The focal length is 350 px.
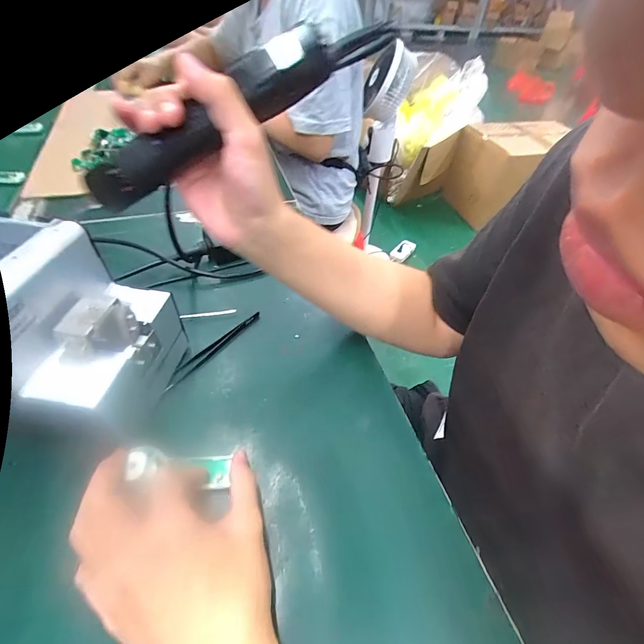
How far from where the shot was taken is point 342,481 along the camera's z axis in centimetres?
29.4

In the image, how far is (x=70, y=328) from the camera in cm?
25.7

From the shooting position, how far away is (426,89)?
215.2cm

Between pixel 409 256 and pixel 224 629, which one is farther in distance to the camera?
pixel 409 256

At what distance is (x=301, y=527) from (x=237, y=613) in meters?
0.08

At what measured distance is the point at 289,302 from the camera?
43.2cm

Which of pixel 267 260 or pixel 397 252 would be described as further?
pixel 397 252

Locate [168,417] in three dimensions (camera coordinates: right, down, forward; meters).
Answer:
(-0.146, 0.091, 0.329)

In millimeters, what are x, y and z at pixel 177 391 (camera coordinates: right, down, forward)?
(-144, 70, 346)

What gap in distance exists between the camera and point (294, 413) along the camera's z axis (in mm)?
338

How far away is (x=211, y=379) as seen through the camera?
13.96 inches

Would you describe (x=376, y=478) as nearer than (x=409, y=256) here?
Yes

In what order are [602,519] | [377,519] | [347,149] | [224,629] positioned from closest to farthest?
[224,629] < [602,519] < [377,519] < [347,149]

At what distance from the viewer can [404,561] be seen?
259 mm

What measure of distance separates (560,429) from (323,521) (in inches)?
7.41

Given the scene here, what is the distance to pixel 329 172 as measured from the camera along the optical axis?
85.2 cm

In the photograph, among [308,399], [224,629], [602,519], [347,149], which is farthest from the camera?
[347,149]

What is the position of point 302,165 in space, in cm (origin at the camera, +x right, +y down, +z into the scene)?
(-4.6, -36.5, 80.9)

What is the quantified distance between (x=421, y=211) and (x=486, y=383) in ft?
5.81

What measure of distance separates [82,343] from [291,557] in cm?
22.3

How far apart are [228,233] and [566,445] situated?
0.29 meters

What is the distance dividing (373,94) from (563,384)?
114.2 cm

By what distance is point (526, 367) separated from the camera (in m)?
0.27
